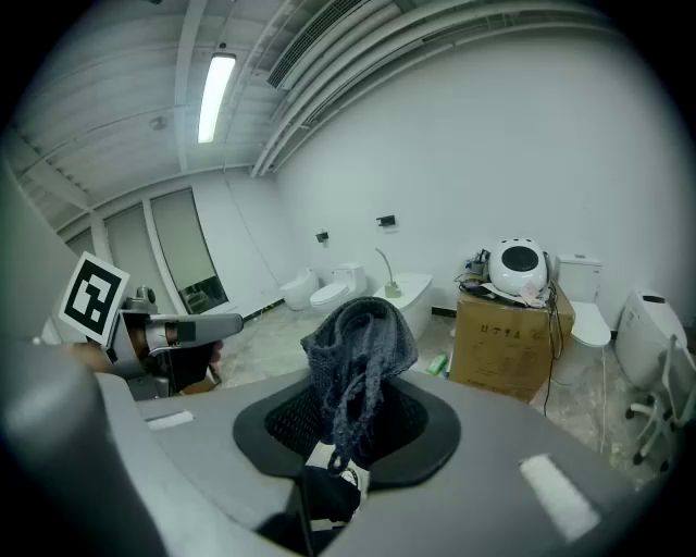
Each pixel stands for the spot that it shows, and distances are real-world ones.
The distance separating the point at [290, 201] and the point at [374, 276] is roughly 2.10 meters.
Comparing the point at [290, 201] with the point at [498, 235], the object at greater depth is the point at [290, 201].
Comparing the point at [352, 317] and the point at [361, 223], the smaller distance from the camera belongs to the point at [352, 317].
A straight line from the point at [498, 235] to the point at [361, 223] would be 1.45 meters long.
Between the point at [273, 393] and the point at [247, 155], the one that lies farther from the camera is the point at [247, 155].
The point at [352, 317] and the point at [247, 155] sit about 3.36 meters from each other.
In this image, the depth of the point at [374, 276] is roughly 2.16 meters.
